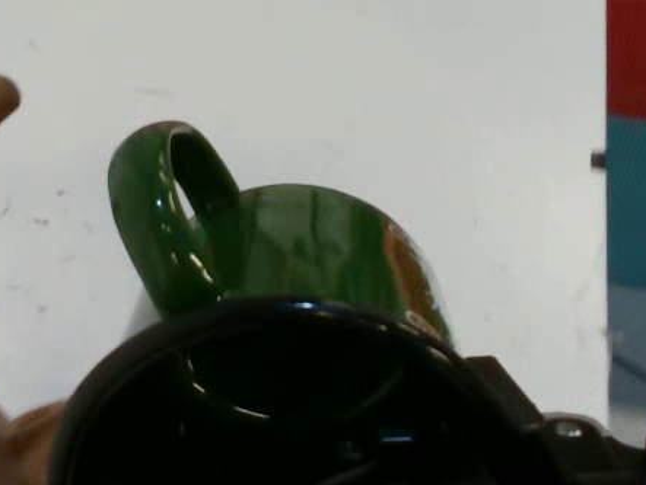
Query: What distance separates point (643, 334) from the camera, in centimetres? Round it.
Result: About 115 centimetres.
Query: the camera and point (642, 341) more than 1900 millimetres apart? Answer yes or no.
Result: No.
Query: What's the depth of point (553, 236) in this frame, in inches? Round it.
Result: About 21 inches.
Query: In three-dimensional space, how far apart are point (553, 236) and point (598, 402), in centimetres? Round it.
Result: About 11 centimetres.
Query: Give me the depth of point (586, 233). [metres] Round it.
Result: About 0.53 metres.
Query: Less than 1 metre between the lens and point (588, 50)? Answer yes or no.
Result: Yes.
